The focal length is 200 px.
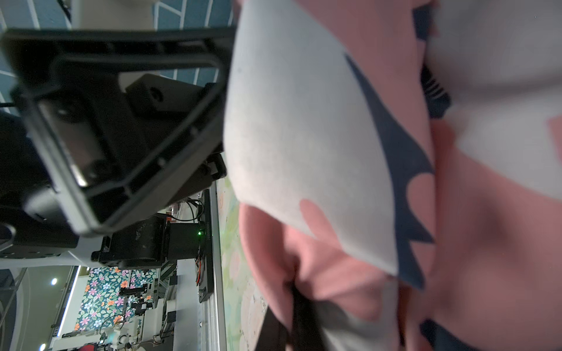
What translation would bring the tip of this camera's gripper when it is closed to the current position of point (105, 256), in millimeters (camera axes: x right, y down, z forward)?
(-254, 50, 186)

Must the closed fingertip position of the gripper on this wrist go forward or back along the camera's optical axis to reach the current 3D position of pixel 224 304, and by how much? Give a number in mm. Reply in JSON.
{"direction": "forward", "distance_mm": 183}

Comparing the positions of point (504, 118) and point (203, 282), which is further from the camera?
point (203, 282)

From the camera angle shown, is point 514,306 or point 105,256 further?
point 105,256

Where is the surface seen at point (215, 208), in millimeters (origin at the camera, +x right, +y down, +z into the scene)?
(-125, 50, 370)

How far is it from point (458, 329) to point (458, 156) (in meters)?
0.06

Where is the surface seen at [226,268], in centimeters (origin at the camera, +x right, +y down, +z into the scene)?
(-7.9, 11.5, 27.7)

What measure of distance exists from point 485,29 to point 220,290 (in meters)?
0.34

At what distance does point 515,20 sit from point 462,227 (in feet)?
0.19

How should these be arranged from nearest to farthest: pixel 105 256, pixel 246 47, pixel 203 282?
pixel 246 47 < pixel 105 256 < pixel 203 282

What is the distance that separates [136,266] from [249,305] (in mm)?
223

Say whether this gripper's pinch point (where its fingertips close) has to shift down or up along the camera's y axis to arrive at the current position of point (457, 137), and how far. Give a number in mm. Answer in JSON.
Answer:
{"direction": "up", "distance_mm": 64}

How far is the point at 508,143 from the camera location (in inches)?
2.17

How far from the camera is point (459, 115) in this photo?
6.5cm

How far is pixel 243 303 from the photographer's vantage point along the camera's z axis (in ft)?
0.71

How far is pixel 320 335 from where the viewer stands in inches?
2.64

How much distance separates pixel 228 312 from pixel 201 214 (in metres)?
0.20

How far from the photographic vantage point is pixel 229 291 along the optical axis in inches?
10.14

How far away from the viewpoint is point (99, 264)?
0.28 meters

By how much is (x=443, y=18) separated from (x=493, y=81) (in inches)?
1.13

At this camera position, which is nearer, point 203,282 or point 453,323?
point 453,323

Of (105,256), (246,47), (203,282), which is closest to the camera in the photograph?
(246,47)

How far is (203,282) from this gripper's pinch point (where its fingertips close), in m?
0.30

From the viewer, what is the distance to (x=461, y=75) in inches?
2.59

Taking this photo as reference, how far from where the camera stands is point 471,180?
6.2 cm

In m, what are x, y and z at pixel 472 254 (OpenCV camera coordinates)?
(0.061, 0.022, 0.063)

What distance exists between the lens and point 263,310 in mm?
178
